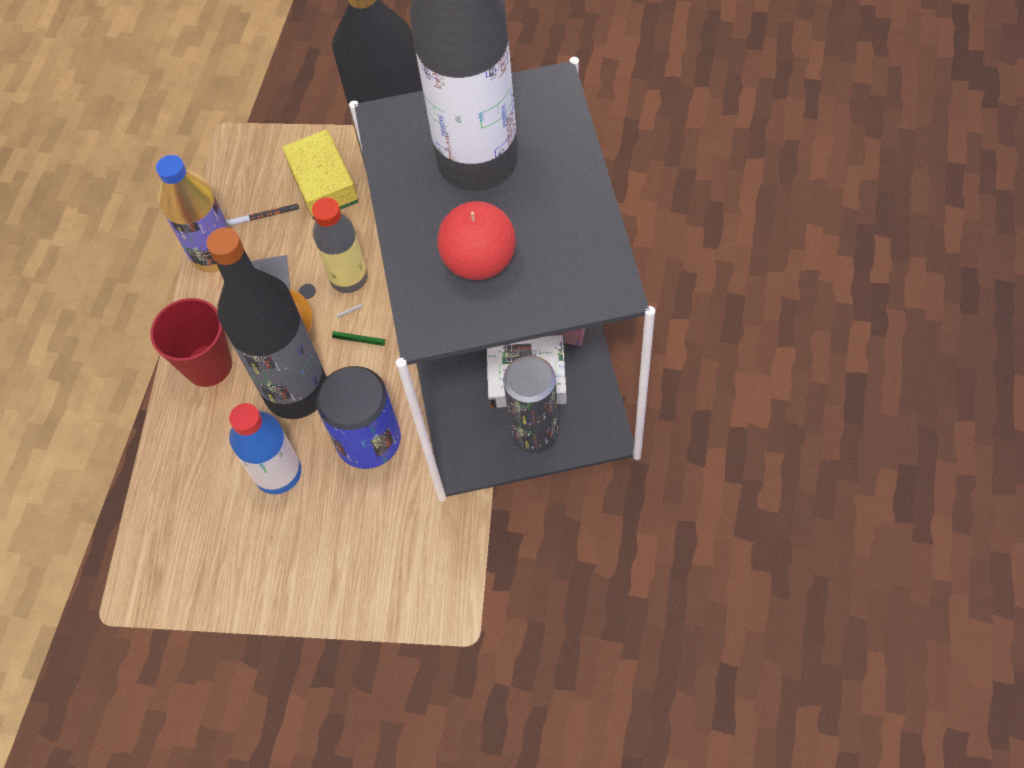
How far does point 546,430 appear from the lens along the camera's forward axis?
4.042 ft

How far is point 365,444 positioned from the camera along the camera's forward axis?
1.23m

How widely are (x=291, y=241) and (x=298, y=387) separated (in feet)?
0.82

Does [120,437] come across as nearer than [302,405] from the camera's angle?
No

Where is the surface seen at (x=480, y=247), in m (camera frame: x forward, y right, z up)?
(0.977, -0.026, 0.114)

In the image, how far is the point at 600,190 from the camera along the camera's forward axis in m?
1.06

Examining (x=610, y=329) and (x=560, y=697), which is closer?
(x=560, y=697)

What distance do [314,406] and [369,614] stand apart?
0.25m

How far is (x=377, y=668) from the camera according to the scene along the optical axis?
118.9cm

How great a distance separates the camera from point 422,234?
1.05 metres

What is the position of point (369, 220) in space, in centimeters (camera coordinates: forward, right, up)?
(144.3, -17.6, 20.1)

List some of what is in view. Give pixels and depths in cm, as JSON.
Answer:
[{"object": "can", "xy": [531, 403], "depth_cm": 116.6}, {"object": "sponge", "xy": [320, 170], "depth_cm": 143.2}]

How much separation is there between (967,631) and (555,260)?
0.57 metres

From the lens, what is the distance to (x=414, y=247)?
1.05m

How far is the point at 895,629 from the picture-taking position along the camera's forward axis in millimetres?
1176

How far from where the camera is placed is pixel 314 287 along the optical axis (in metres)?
1.40

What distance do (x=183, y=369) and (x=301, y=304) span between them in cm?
14.9
